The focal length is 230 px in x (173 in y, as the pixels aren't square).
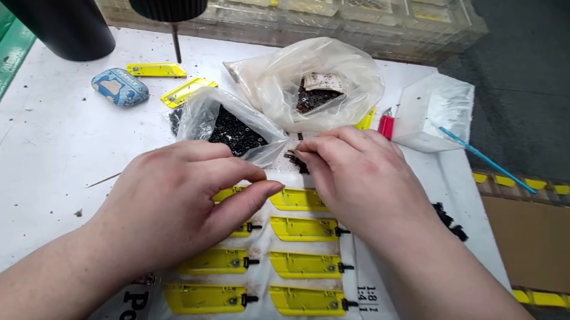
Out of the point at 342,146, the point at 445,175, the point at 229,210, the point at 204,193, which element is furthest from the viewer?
the point at 445,175

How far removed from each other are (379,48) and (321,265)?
1.316 feet

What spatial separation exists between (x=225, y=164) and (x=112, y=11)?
34.4 cm

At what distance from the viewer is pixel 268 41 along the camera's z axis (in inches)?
13.27

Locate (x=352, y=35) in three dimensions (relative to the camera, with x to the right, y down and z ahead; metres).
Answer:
(0.098, -0.241, 0.338)

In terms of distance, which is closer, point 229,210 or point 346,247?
point 229,210

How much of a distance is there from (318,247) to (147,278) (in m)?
0.178

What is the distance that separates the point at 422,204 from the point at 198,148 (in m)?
0.189

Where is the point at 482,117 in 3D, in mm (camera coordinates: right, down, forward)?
(1205, -377, 1783)

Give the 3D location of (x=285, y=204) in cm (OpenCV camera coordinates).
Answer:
(-0.2, 6.6, 27.9)

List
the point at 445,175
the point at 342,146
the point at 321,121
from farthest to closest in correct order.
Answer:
1. the point at 445,175
2. the point at 321,121
3. the point at 342,146

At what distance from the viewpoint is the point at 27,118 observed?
0.190 meters

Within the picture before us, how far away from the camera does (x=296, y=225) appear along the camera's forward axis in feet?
0.913

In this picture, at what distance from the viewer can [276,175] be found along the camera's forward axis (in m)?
0.283

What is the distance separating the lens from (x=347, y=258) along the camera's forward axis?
294 mm

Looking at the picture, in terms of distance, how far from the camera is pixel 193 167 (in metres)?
0.136

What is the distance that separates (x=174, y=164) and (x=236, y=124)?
0.509 ft

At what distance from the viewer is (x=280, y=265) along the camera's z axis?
0.863 ft

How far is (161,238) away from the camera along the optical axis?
0.425ft

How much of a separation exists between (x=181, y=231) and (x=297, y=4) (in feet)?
1.212

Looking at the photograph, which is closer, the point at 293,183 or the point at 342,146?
the point at 342,146

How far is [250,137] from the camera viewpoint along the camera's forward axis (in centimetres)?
27.5

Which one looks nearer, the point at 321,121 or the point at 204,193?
the point at 204,193
